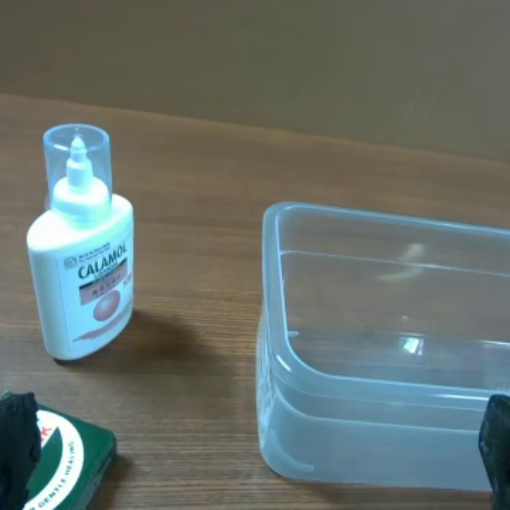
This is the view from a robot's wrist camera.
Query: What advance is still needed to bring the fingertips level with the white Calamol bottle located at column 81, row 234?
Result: 14.0 cm
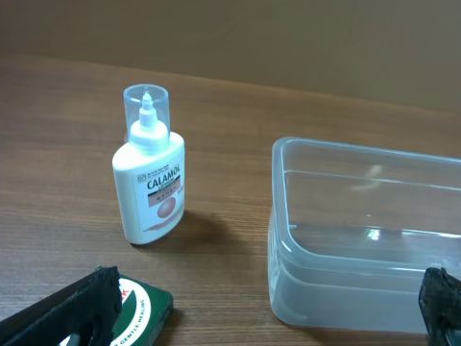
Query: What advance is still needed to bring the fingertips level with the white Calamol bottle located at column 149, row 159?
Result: 14.0 cm
